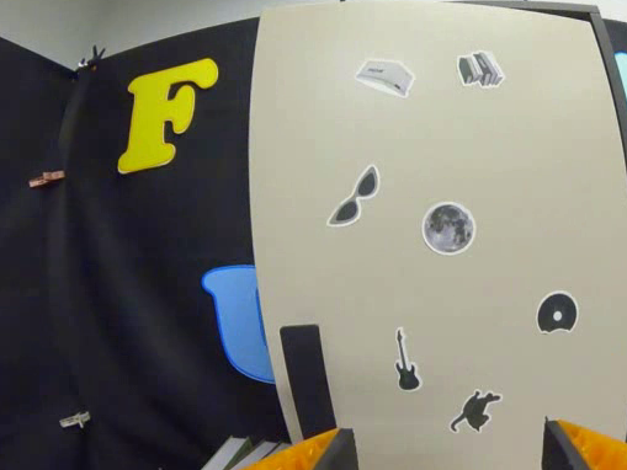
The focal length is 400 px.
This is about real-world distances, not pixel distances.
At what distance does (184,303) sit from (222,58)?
703mm

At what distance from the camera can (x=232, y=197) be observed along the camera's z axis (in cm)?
93.2

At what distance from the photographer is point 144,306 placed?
95.4 cm

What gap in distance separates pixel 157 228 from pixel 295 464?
94.5cm

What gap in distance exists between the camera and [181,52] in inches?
38.96

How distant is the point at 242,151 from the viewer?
93.3 centimetres

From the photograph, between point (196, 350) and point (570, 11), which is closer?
point (570, 11)

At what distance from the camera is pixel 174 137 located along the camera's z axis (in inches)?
38.27

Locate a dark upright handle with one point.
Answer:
(307, 379)

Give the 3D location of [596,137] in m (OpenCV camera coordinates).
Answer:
(0.248, -0.111, 0.293)

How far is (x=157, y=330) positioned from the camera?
0.944 m

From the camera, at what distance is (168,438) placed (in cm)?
92.3

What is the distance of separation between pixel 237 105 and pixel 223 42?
23.9 cm

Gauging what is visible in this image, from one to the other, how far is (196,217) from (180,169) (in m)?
0.146

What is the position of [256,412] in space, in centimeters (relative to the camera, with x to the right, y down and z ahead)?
(-16.6, 47.9, 89.4)

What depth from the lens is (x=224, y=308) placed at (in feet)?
2.994
